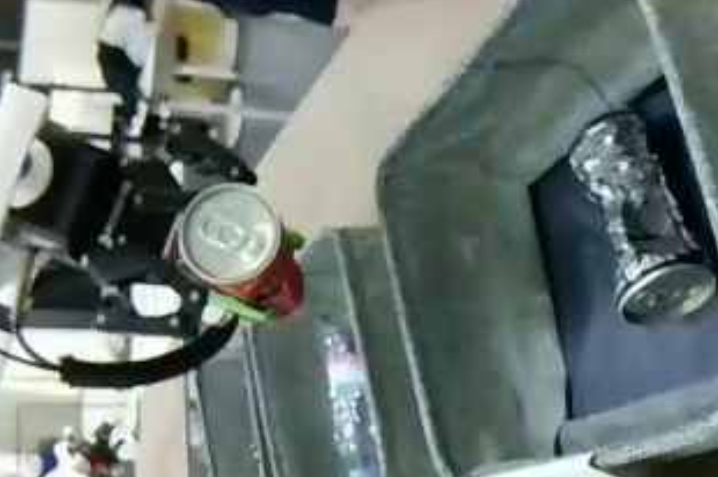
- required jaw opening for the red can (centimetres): 6.9
